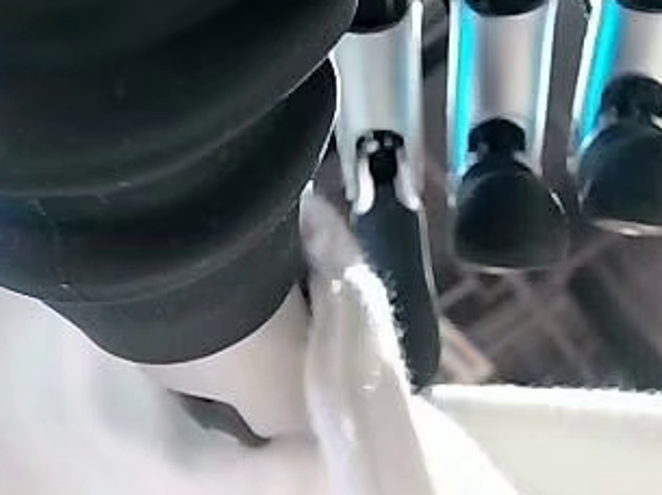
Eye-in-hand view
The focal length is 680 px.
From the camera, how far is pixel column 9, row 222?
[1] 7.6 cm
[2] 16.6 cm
1
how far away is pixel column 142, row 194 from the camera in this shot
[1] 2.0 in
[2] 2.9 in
2
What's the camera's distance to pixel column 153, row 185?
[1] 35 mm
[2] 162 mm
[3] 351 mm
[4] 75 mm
4
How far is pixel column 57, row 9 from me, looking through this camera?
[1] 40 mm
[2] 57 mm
2
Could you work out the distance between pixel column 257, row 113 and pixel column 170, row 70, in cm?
0.9 cm.
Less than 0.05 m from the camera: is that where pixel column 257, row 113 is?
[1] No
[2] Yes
1
